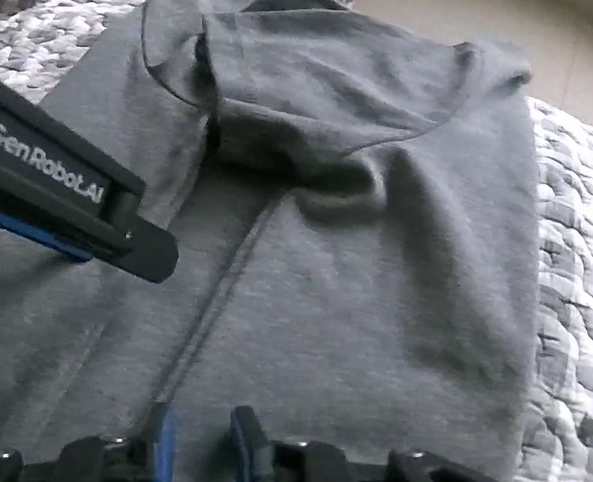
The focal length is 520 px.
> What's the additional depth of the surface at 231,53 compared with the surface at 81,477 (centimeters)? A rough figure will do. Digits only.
22
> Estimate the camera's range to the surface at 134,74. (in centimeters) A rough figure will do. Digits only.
28
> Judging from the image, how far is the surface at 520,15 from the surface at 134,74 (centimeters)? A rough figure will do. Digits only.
165
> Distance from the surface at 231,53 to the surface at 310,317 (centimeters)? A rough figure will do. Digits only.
17
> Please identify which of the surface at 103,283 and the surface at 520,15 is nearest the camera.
surface at 103,283
